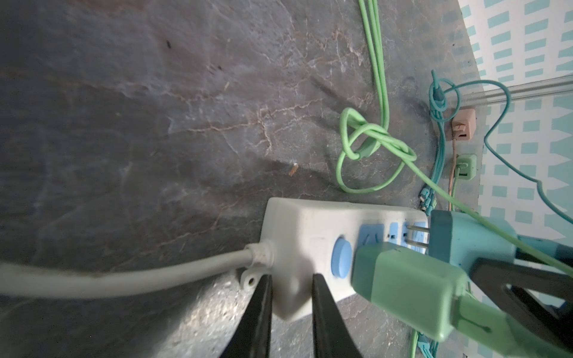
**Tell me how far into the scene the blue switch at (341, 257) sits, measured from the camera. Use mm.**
105 mm

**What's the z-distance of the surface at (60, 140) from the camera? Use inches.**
2.5 in

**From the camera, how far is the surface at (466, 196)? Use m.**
0.468 m

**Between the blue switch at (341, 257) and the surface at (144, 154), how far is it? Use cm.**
10.0 cm

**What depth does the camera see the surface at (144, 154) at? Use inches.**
3.0 in

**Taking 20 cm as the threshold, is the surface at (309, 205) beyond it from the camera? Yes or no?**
no

